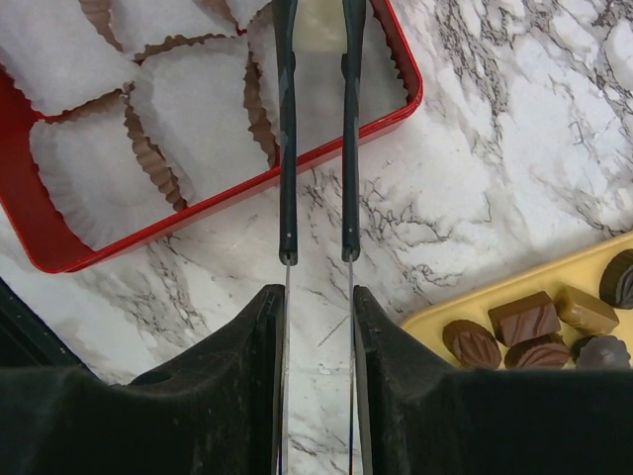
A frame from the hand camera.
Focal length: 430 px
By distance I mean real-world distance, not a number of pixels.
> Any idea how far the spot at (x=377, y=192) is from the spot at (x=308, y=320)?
About 8.8 centimetres
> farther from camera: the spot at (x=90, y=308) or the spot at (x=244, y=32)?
The spot at (x=90, y=308)
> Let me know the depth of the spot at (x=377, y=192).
About 25.0 centimetres
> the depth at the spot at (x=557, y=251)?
About 24.8 centimetres
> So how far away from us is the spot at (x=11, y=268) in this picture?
About 27.2 centimetres
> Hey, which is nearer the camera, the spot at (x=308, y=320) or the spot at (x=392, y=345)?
The spot at (x=392, y=345)
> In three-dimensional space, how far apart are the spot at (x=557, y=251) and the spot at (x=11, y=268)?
About 33.4 centimetres
